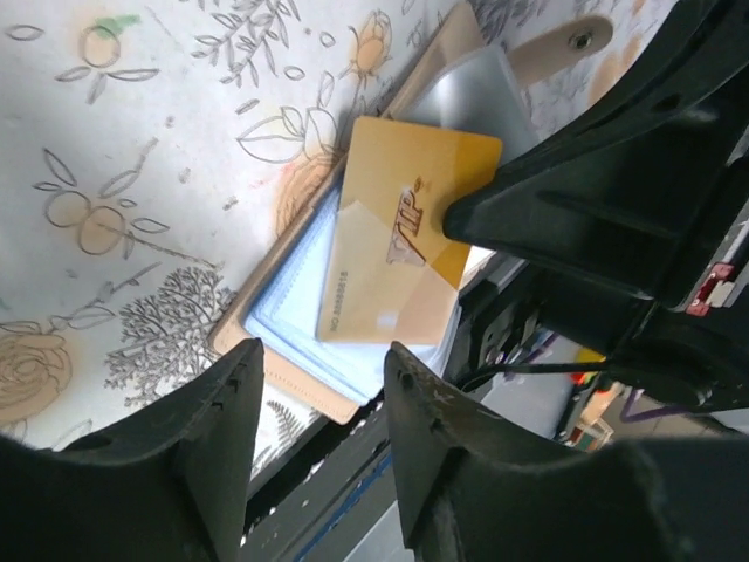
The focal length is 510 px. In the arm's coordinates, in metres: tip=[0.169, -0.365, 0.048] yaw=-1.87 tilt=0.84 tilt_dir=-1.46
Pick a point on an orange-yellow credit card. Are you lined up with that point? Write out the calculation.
Orange-yellow credit card: at (417, 164)
Going straight down, the gripper lands at: (248, 303)
Error right in the image ≈ 0.062 m
Error up in the image ≈ 0.038 m
Image right, in the arm's axes = (cos(yaw), sin(yaw)) = (cos(-1.87), sin(-1.87)) = (-0.295, -0.956)
Image up, in the arm's axes = (-sin(yaw), cos(yaw)) = (0.956, -0.295)
Move = error right × image right + error up × image up = 0.062 × (-0.295, -0.956) + 0.038 × (0.956, -0.295) = (0.018, -0.070) m
Goal = tip + move = (0.169, -0.365) + (0.018, -0.070) = (0.187, -0.435) m
Distance to move = √(0.018² + (-0.070)²) = 0.072 m
Lined up (within 0.02 m)? 0.072 ≥ 0.02, so no
